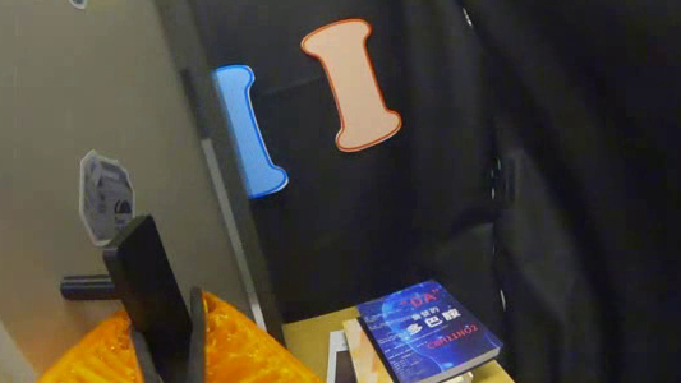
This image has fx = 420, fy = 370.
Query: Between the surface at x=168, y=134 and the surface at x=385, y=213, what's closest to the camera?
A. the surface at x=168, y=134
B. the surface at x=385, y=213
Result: A. the surface at x=168, y=134
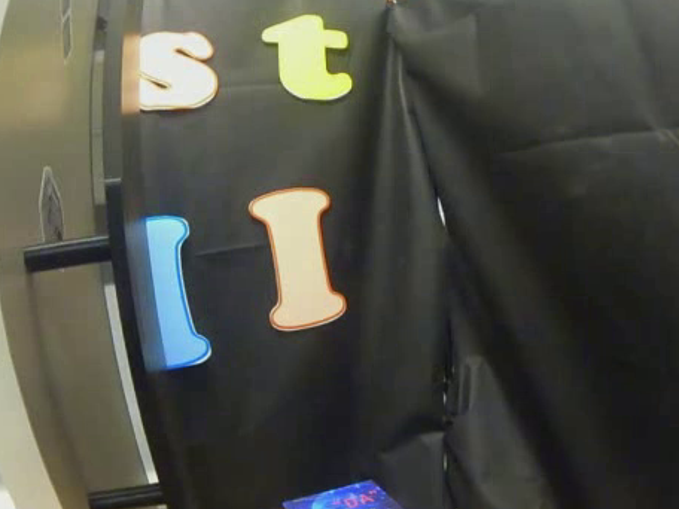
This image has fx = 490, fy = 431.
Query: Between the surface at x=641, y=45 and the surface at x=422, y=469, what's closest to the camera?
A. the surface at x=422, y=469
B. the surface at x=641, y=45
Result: B. the surface at x=641, y=45
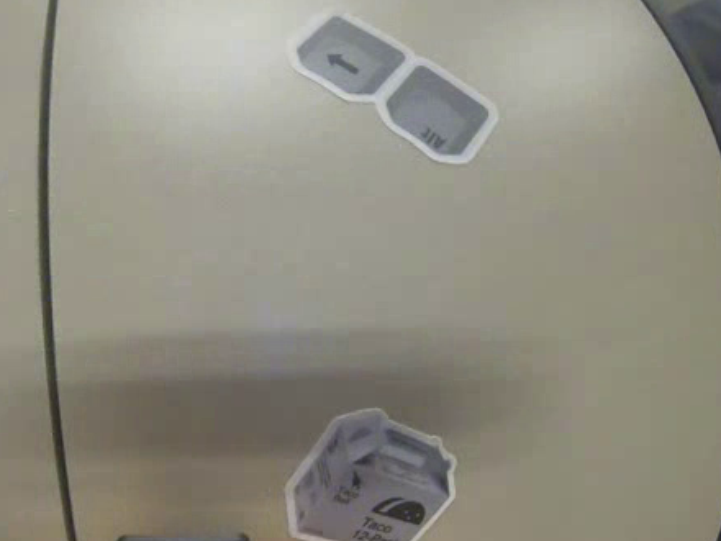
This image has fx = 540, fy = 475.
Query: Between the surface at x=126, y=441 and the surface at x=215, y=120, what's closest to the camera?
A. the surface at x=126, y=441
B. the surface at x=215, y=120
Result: A. the surface at x=126, y=441
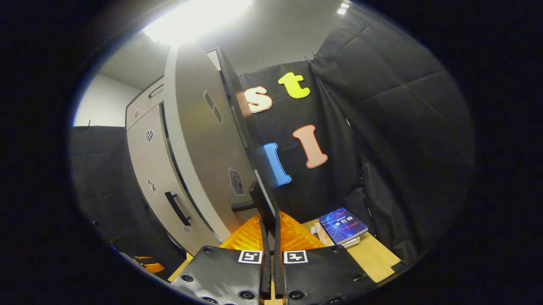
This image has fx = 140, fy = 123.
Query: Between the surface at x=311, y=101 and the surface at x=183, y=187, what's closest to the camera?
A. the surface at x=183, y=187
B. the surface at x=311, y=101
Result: A. the surface at x=183, y=187
